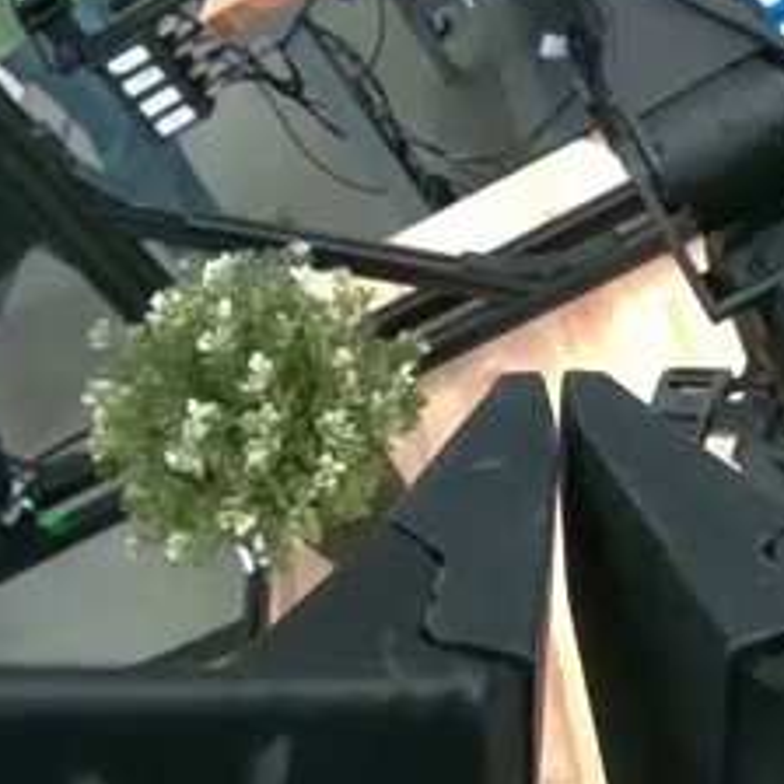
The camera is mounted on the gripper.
will need to grip the potted plant, how wide is it
Answer: Roughly 0.174 metres.
What's the z-distance of the potted plant from the camera?
Answer: Roughly 0.578 metres.
